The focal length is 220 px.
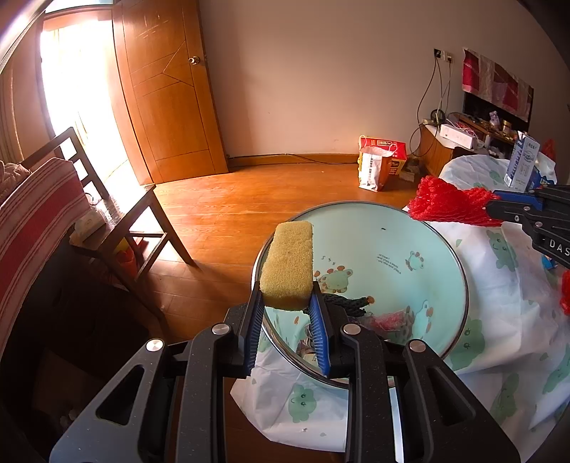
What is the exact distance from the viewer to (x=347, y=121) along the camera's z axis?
1.444m

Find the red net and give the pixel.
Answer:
(449, 206)

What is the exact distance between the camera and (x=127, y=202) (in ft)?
2.295

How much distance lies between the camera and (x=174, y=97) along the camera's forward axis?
125.2cm

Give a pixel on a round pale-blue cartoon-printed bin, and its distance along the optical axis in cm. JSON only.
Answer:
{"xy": [442, 249], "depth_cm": 20.7}

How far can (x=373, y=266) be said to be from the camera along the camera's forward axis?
0.319 metres

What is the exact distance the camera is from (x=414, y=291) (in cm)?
26.0

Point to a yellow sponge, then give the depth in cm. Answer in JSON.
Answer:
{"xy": [288, 263], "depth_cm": 12.7}

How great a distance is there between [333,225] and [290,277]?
0.609 ft

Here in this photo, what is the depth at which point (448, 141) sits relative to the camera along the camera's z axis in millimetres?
1027

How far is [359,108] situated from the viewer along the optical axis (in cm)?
135.2

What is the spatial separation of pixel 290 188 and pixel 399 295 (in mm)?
1228

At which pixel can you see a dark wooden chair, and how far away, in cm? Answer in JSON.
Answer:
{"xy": [118, 221], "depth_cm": 60.5}

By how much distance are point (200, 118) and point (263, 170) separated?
2.144 ft

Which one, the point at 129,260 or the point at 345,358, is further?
the point at 129,260

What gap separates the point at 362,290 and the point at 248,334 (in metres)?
0.319

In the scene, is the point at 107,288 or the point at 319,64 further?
the point at 319,64

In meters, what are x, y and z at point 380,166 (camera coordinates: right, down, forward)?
(0.587, -0.418, 1.223)

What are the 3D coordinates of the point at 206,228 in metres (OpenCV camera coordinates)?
(-0.462, -0.034, 1.229)

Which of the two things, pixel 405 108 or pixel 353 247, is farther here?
pixel 405 108

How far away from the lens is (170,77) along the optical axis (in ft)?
3.699
